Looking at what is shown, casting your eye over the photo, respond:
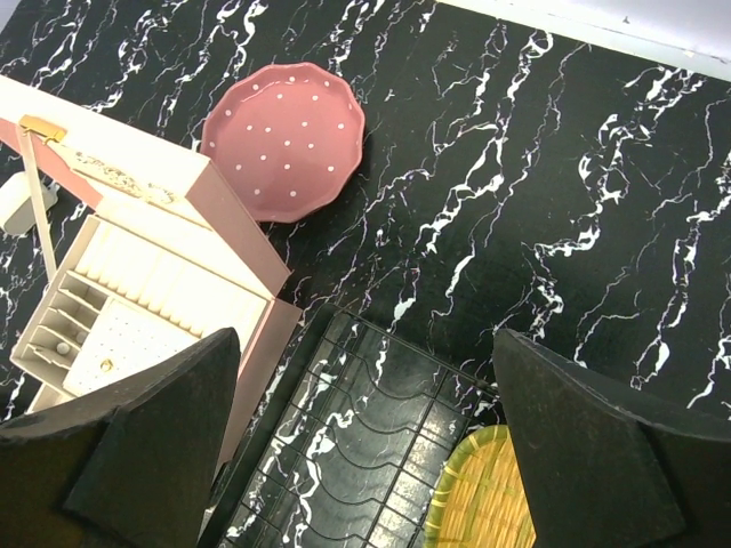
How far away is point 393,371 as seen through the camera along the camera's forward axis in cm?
44.7

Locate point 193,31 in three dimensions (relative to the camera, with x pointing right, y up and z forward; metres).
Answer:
(-0.233, 0.327, 0.584)

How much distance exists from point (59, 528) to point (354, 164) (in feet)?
1.456

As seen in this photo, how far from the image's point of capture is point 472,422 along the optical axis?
16.66 inches

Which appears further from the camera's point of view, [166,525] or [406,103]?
[406,103]

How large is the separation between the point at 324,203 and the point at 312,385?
19.0 centimetres

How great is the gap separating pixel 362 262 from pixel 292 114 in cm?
19.6

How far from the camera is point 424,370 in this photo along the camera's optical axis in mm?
442

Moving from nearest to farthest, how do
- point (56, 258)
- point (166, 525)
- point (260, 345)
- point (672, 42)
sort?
point (166, 525) < point (260, 345) < point (672, 42) < point (56, 258)

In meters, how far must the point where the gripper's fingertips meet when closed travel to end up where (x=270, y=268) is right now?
0.234

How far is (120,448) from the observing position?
0.078m

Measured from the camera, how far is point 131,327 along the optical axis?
42.9 centimetres

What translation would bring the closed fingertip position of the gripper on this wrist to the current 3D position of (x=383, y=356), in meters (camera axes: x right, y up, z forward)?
(0.015, -0.059, 0.302)

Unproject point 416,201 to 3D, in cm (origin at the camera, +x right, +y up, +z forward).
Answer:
(4.9, 8.3, 47.8)

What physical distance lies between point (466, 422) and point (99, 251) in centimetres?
40.8

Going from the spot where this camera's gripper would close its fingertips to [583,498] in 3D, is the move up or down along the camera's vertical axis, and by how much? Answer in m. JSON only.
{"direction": "down", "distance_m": 0.024}

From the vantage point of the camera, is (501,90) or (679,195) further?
(501,90)

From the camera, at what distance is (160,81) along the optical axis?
578 millimetres

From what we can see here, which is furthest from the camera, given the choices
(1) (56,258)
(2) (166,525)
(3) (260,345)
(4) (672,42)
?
(1) (56,258)

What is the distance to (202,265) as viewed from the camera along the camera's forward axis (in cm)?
42.3

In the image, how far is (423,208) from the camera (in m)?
0.475

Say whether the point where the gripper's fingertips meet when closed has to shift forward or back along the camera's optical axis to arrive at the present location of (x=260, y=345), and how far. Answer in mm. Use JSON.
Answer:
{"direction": "forward", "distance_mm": 265}

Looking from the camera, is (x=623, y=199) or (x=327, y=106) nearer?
(x=623, y=199)

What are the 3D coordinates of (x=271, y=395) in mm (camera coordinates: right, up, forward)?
(-103, -122, 466)

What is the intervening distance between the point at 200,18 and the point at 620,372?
651 mm

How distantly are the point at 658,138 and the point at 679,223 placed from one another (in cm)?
8.9

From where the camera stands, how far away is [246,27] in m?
0.568
